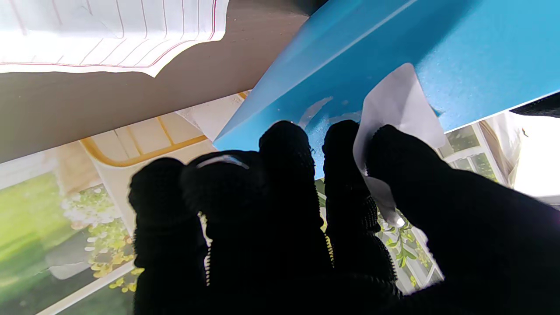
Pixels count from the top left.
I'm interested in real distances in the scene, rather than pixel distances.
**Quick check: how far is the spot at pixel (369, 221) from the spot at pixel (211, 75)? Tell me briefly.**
Roughly 36.7 cm in a straight line.

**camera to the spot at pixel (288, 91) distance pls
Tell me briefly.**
12.3 cm.

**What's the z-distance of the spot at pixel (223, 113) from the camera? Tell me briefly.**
About 51.9 cm.

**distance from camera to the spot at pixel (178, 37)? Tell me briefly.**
19.1 cm.

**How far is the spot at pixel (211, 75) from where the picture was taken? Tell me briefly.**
Roughly 39.2 cm.

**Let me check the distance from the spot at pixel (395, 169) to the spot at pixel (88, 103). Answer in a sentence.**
They're about 36.1 cm apart.

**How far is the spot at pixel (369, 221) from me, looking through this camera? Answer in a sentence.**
I'd estimate 10.2 cm.

